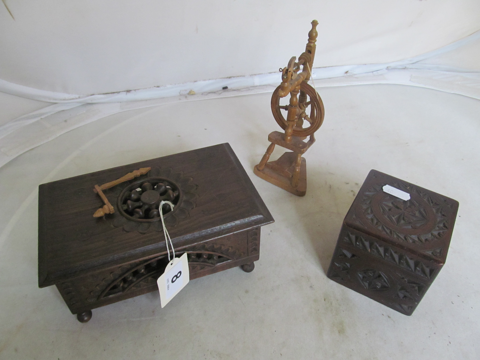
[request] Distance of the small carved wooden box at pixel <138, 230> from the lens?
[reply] 17.3 inches
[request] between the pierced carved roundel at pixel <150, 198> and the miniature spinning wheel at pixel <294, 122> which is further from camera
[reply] The miniature spinning wheel
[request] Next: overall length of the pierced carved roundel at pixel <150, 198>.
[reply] 3.8 inches
